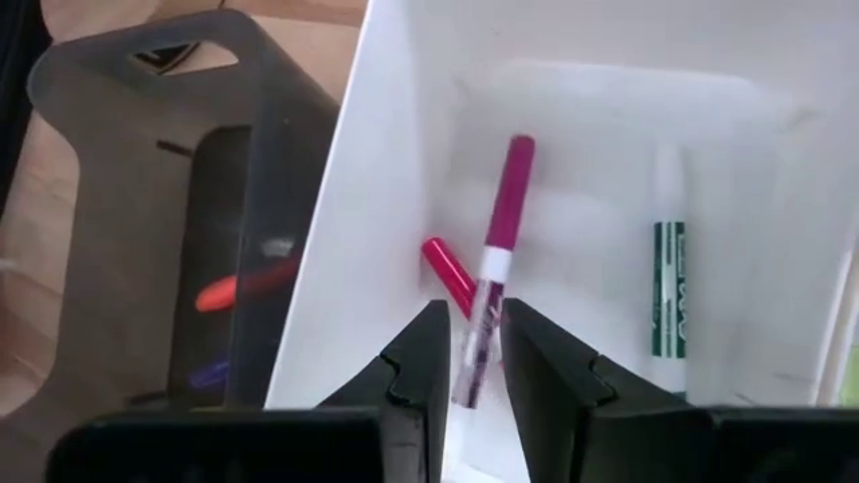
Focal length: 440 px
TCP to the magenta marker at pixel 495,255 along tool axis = 63 millimeters
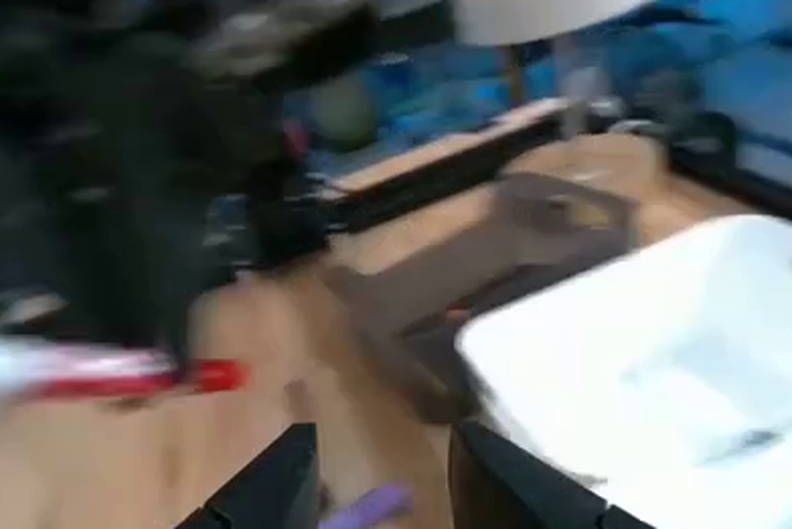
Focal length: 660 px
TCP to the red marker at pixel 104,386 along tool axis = 35 millimeters
